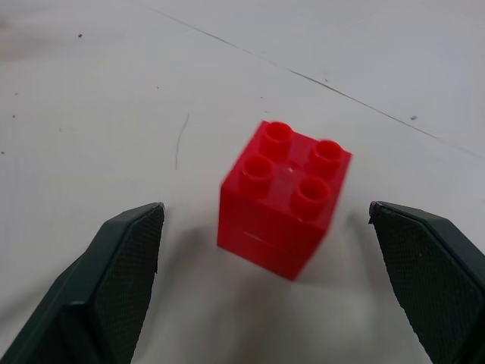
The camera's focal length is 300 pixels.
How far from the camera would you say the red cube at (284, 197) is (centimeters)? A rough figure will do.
Its depth is about 8 cm.
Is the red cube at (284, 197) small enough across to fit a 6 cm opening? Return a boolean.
True
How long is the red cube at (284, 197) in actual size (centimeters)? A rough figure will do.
It measures roughly 5 cm.
